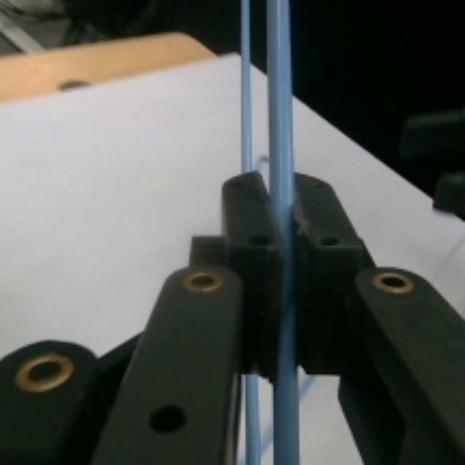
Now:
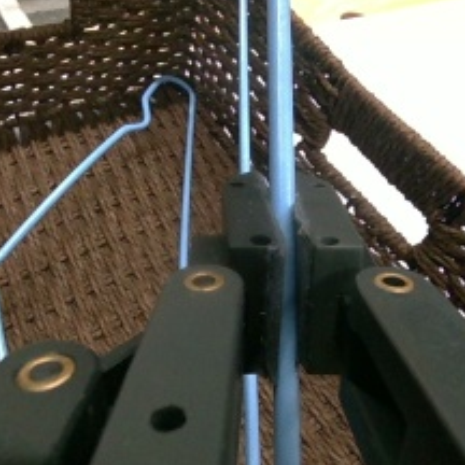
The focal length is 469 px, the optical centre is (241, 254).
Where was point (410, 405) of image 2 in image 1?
on the gripper
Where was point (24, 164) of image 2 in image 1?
out of view
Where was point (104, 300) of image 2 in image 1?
out of view
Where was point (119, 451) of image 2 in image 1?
on the gripper
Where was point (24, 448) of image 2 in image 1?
on the gripper
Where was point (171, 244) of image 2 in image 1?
out of view
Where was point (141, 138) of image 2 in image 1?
out of view
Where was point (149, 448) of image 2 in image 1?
on the gripper
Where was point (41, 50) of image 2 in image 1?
out of view
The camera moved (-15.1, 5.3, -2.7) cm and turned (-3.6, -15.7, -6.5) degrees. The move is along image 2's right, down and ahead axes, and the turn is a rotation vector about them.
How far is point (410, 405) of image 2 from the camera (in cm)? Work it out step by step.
Same point in image 1: it moves with the camera, so can't triangulate
Estimated depth ≈ 6.1 cm
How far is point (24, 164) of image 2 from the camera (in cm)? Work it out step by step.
Same point in image 1: out of view, so can't triangulate
Estimated depth ≈ 29.6 cm
